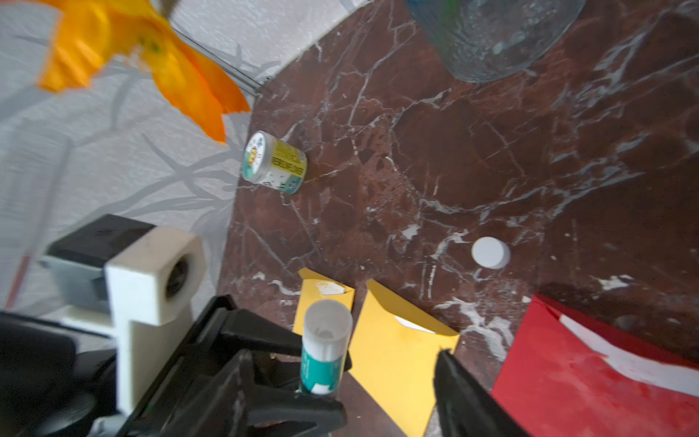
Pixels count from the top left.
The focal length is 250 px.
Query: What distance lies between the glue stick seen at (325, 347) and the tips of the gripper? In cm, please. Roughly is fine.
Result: The straight-line distance between the gripper tips and the glue stick seen at (325, 347) is 2cm.
